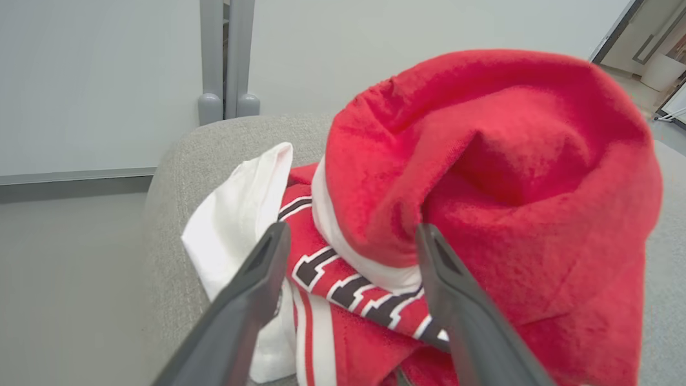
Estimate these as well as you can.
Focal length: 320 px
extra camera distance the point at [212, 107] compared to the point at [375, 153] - 17.5 in
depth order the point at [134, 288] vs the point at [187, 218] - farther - the point at [134, 288]
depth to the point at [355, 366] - 4.8 in
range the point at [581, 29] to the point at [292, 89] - 30.6 in
